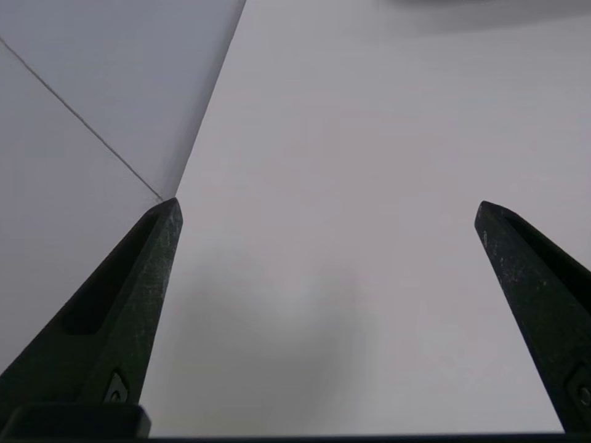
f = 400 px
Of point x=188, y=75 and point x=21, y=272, point x=188, y=75 is lower.
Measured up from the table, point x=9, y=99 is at 14.9 cm.
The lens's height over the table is 26.2 cm.
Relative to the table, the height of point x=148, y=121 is 5.2 cm.
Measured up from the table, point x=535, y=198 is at 0.0 cm.
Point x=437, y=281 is 0.0 cm above the table.
